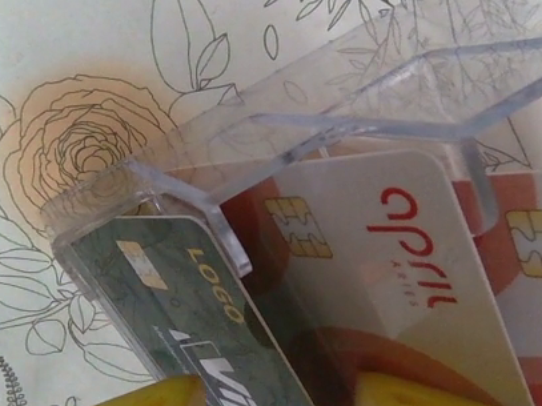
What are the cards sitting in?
A clear plastic holder
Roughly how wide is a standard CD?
About 12 cm across
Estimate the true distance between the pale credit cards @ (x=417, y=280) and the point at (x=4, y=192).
87 mm
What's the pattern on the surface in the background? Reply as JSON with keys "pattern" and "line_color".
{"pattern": "flowers and leaves", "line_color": "black"}
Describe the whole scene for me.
A clear plastic holder with several chip cards in it sits over a surface printed with line-drawn flowers and leaves. One card is dark green and the others are pale with reddish-orange areas. Two yellow tips, probably the gripper's, show at the bottom edge.
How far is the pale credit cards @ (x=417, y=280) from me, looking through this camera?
66 mm
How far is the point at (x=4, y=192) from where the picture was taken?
109 mm
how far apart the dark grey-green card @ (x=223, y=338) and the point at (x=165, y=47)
64 mm
